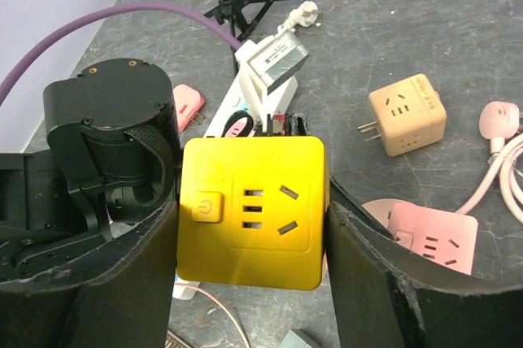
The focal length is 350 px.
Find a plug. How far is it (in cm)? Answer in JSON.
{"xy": [501, 119], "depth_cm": 31.7}
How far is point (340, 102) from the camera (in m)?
0.43
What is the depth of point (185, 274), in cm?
13.6
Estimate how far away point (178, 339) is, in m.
0.38
